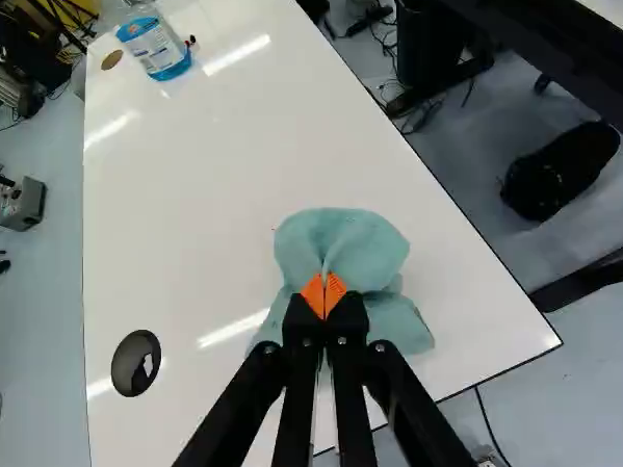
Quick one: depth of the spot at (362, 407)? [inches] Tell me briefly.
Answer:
Approximately 4 inches.
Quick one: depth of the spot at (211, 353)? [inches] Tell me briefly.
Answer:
Approximately 13 inches.
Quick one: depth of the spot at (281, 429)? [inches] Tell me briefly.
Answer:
Approximately 3 inches.
